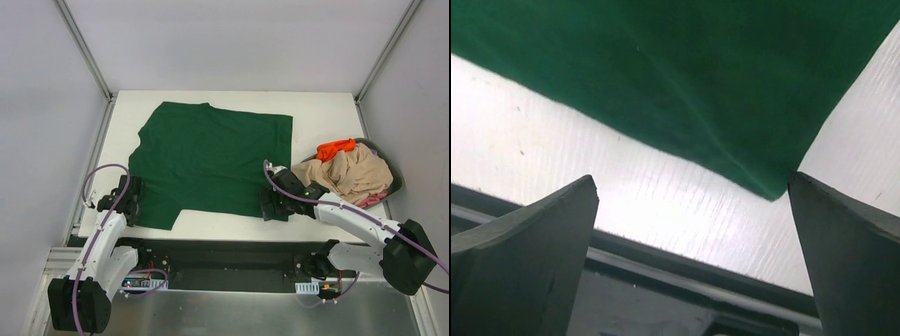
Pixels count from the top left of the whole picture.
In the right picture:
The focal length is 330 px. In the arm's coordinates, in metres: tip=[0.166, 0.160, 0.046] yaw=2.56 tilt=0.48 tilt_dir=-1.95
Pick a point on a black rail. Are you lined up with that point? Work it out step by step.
Black rail: pixel (678, 286)
Where the gripper would land: (704, 138)
Error right in the image ≈ -0.018 m
Error up in the image ≈ -0.117 m
Image right, in the arm's axes = (cos(yaw), sin(yaw)) = (cos(2.56), sin(2.56)) = (-0.836, 0.549)
Image up, in the arm's axes = (-sin(yaw), cos(yaw)) = (-0.549, -0.836)
Move = error right × image right + error up × image up = -0.018 × (-0.836, 0.549) + (-0.117) × (-0.549, -0.836) = (0.079, 0.088) m
New position = tip + move = (0.166, 0.160) + (0.079, 0.088) = (0.245, 0.248) m
Distance to move = √(0.079² + 0.088²) = 0.118 m
Lined up (within 0.02 m)? 0.118 ≥ 0.02, so no
